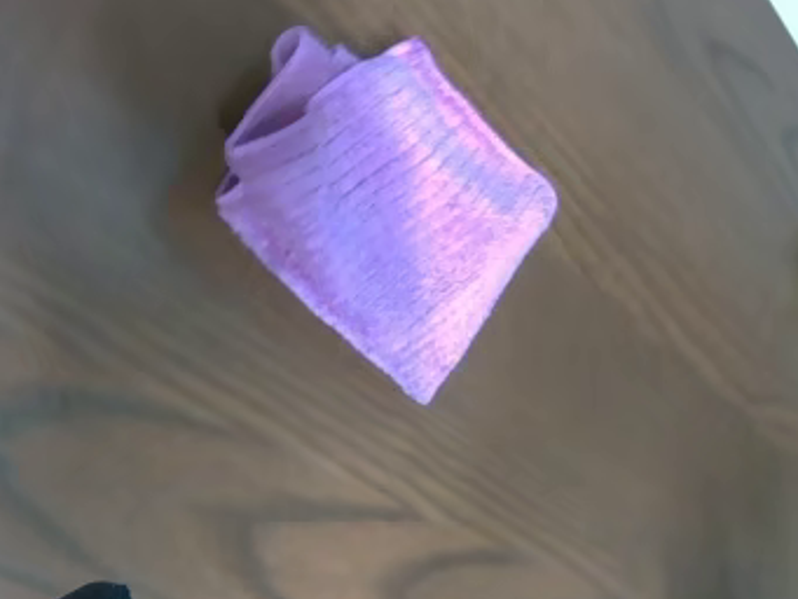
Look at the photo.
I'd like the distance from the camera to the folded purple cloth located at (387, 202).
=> About 33.4 cm.
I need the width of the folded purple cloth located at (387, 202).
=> About 14.5 cm.
